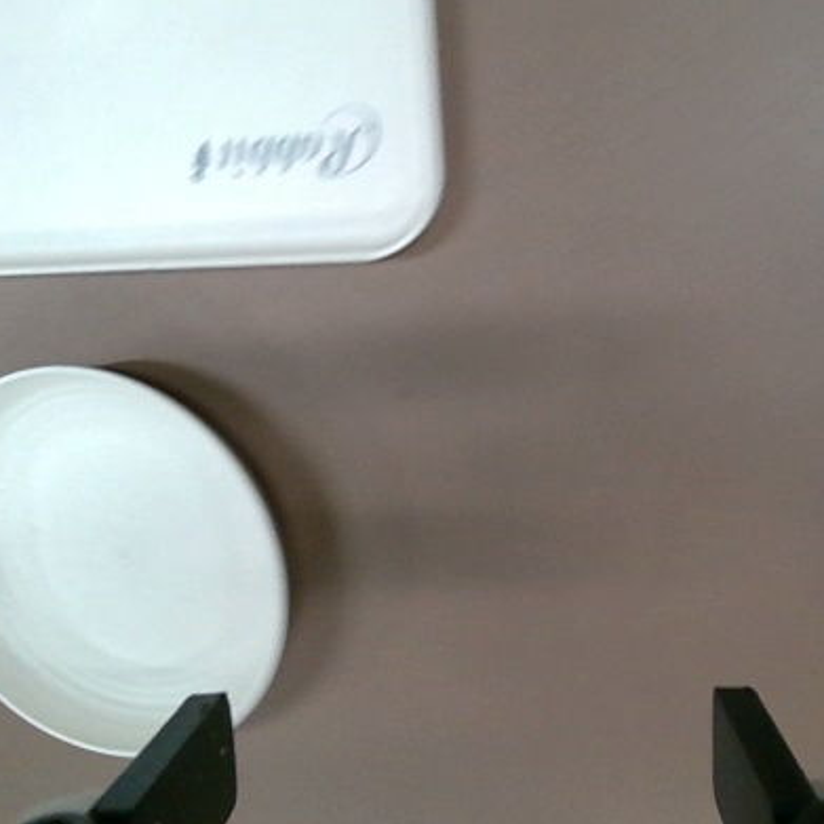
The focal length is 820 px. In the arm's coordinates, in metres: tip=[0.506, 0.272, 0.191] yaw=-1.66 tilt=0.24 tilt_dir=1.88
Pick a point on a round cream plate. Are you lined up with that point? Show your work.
Round cream plate: at (102, 555)
Going straight down, the gripper lands at: (595, 457)
Offset right in the image ≈ -0.242 m
Offset up in the image ≈ -0.060 m
Image right, in the arm's axes = (cos(yaw), sin(yaw)) = (cos(-1.66), sin(-1.66)) = (-0.089, -0.996)
Image up, in the arm's axes = (-sin(yaw), cos(yaw)) = (0.996, -0.089)
Move = offset right · image right + offset up · image up = -0.242 · (-0.089, -0.996) + (-0.060) · (0.996, -0.089) = (-0.038, 0.246) m
Goal = tip + move = (0.506, 0.272) + (-0.038, 0.246) = (0.468, 0.518) m
Distance to move = √((-0.038)² + 0.246²) = 0.249 m
Lined up (within 0.02 m)? 0.249 ≥ 0.02, so no
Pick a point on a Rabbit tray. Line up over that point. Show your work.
Rabbit tray: at (144, 89)
Going straight down, the gripper lands at: (595, 457)
Offset right in the image ≈ -0.193 m
Offset up in the image ≈ 0.154 m
Image right, in the arm's axes = (cos(yaw), sin(yaw)) = (cos(-1.66), sin(-1.66)) = (-0.089, -0.996)
Image up, in the arm's axes = (-sin(yaw), cos(yaw)) = (0.996, -0.089)
Move = offset right · image right + offset up · image up = -0.193 · (-0.089, -0.996) + 0.154 · (0.996, -0.089) = (0.171, 0.179) m
Goal = tip + move = (0.506, 0.272) + (0.171, 0.179) = (0.677, 0.451) m
Distance to move = √(0.171² + 0.179²) = 0.248 m
Already lined up (within 0.02 m)? 0.248 ≥ 0.02, so no
